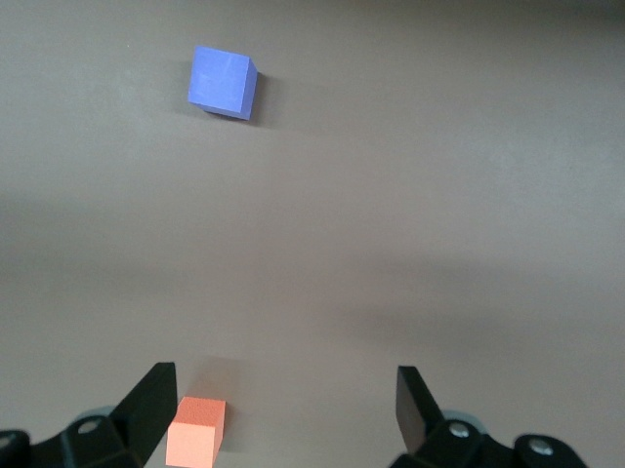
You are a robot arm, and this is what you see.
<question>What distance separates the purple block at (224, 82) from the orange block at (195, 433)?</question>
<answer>42.9 centimeters</answer>
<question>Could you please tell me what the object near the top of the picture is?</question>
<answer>It is a blue block.</answer>
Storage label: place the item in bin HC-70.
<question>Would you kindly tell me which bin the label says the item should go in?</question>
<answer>The label says the item should go in bin HC-70.</answer>
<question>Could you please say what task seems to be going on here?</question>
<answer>Picking up a block</answer>
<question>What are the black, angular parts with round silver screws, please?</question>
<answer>The gripper's fingers</answer>
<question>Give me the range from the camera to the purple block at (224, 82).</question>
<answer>40.5 centimeters</answer>
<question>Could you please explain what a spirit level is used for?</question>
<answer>A spirit level is used to check whether a surface is perfectly horizontal or vertical.</answer>
